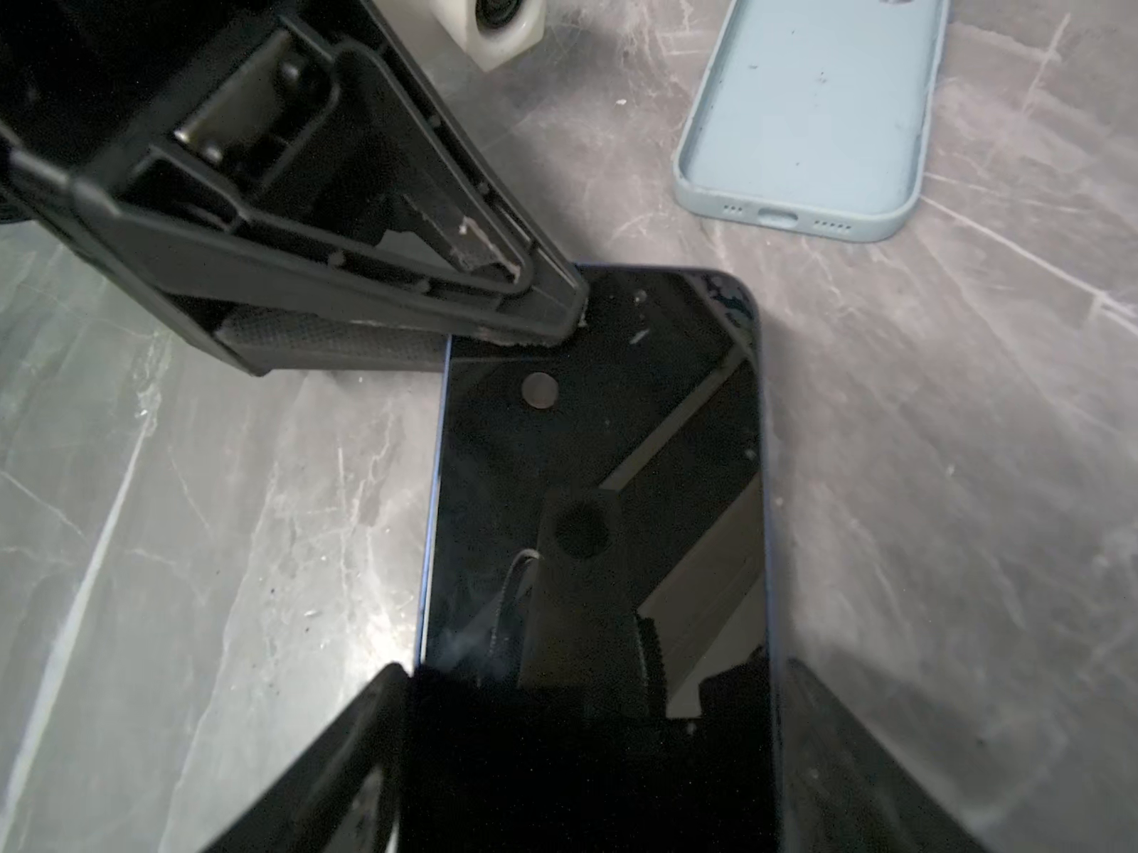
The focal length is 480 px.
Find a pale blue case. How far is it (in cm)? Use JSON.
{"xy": [802, 149], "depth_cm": 16.4}
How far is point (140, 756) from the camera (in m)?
0.122
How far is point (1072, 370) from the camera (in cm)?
12.4
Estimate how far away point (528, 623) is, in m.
0.096
